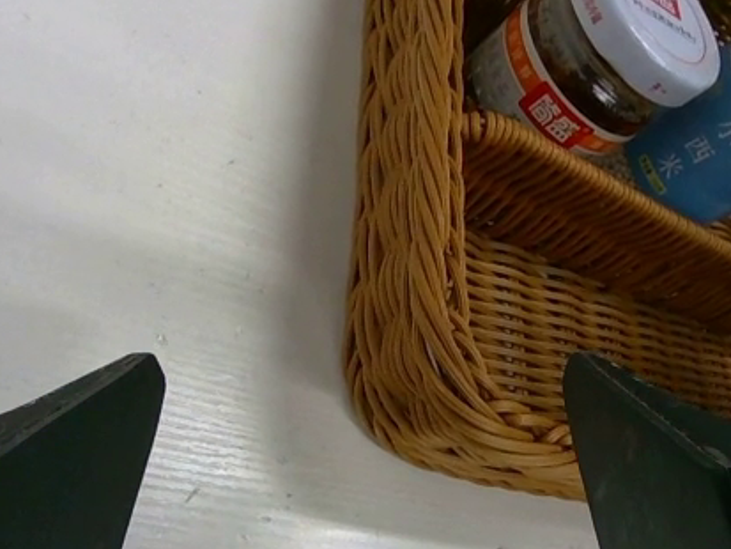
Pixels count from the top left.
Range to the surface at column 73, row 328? 0.193 meters
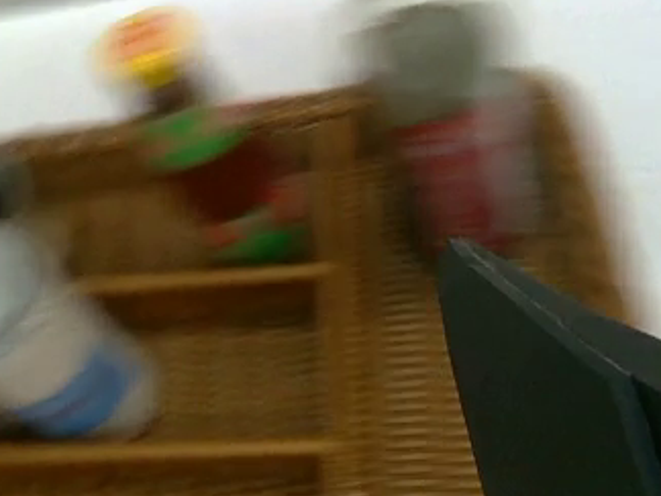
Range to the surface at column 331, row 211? 0.418 meters
